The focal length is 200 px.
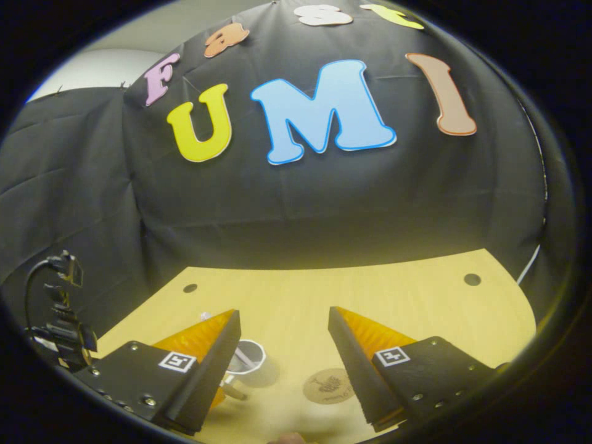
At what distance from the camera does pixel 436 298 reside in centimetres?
33.0

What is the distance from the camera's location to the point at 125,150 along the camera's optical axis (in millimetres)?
683

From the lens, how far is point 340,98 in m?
0.411

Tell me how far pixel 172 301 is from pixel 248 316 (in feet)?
0.946

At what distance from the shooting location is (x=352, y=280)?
19.46 inches

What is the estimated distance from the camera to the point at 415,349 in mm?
64

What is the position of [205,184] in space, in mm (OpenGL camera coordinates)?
(-330, 162, -667)

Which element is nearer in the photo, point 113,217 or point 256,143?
point 256,143

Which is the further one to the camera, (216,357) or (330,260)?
(330,260)

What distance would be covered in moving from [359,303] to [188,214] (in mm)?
717

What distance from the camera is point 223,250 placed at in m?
0.748

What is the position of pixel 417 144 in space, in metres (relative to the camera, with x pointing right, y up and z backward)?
(0.301, 0.216, -0.387)

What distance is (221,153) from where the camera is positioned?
24.12 inches

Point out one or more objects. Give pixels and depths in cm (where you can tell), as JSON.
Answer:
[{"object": "black cloth backdrop", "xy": [317, 203], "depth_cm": 55.6}, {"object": "pale wall", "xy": [95, 65]}]

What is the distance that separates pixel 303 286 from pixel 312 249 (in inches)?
5.66

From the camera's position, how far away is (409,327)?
28.6 cm

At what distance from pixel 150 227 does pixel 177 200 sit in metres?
0.299

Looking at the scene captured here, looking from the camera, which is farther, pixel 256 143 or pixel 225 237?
pixel 225 237
